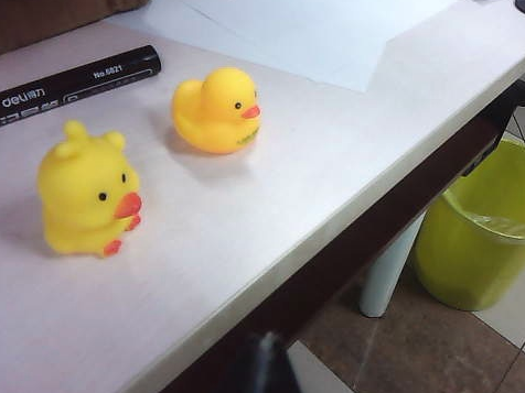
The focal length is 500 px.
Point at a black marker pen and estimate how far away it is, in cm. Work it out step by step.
Location: (53, 91)
Edge pixels: (49, 76), (59, 105)
Size in the image = sqrt((59 - 49)^2 + (105 - 76)^2) = 31 px
Real size ≈ 1.7 cm
Depth = focal length * real size / size in the image = 500 * 1.7 / 31 = 27.4 cm
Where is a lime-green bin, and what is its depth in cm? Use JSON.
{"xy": [495, 233], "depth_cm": 81.6}
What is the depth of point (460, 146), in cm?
37.7
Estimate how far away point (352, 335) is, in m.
0.937
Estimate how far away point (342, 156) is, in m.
0.279
